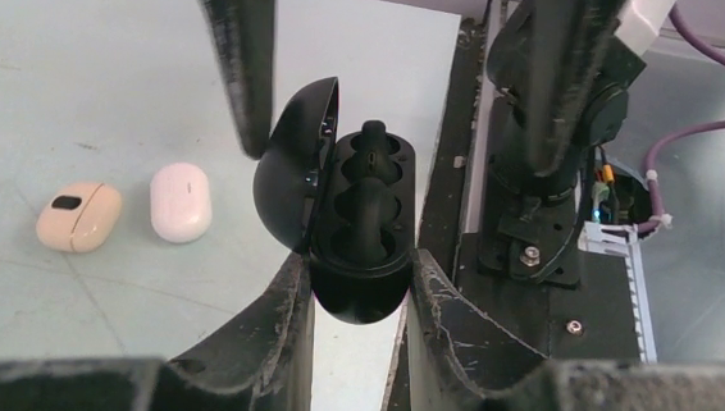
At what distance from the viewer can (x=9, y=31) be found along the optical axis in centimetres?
53.5

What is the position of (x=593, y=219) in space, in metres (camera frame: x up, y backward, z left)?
(-0.011, -0.417, -0.177)

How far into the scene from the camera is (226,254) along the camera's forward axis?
376 millimetres

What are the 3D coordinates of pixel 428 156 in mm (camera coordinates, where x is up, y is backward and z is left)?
(41, -459, -55)

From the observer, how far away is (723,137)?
1.650 feet

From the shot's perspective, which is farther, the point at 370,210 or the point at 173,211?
the point at 173,211

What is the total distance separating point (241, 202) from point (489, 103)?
0.25 metres

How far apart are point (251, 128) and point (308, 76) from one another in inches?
15.56

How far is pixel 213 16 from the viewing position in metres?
0.12

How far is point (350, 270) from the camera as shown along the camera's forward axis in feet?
0.39

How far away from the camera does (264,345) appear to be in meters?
0.09

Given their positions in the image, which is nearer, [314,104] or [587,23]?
[587,23]

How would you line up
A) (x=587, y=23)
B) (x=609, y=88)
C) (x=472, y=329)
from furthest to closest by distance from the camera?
(x=609, y=88) > (x=587, y=23) > (x=472, y=329)

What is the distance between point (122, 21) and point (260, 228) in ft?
1.04

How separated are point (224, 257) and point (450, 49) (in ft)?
1.11

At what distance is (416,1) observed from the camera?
2.230 feet

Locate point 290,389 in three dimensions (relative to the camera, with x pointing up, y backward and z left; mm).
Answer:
(-28, -83, 11)

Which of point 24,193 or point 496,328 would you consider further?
point 24,193

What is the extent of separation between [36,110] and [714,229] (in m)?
0.56

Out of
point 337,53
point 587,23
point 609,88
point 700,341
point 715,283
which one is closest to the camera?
point 587,23

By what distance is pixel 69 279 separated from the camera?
354 millimetres

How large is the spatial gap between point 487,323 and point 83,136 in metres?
0.43

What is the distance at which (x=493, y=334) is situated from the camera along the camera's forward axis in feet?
0.29
